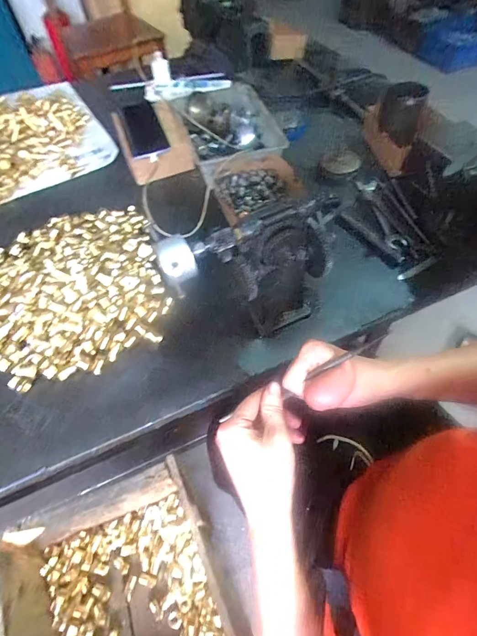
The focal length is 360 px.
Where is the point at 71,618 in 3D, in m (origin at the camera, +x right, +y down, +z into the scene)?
(-0.222, 0.401, 0.481)

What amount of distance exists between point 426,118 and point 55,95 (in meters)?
0.86

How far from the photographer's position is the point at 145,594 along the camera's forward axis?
50.4 centimetres

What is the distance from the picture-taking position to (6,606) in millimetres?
406

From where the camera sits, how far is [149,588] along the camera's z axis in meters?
0.51

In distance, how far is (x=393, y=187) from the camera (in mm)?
681

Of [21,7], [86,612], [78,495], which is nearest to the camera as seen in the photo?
[78,495]

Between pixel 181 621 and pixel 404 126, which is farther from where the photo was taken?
pixel 404 126

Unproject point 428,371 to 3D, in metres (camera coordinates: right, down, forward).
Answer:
(0.182, 0.052, 0.346)

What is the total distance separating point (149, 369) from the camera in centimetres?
48.5

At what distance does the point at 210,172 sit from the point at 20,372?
44.9 cm

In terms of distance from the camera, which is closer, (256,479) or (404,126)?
(256,479)

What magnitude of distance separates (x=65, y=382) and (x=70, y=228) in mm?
268

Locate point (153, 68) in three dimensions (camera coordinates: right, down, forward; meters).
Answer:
(-0.198, -0.584, 0.844)

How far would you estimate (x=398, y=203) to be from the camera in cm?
64.8

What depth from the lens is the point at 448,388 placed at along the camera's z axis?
1.179 ft

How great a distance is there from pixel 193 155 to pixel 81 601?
0.73m

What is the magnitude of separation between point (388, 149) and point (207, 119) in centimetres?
36.7

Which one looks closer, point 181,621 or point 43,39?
point 181,621

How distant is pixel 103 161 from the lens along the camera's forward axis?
76.0 centimetres

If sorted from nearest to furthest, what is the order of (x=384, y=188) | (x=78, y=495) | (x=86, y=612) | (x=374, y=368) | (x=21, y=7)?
(x=374, y=368), (x=78, y=495), (x=86, y=612), (x=384, y=188), (x=21, y=7)

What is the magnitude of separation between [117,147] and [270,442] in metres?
0.70

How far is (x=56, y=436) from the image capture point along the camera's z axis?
446mm
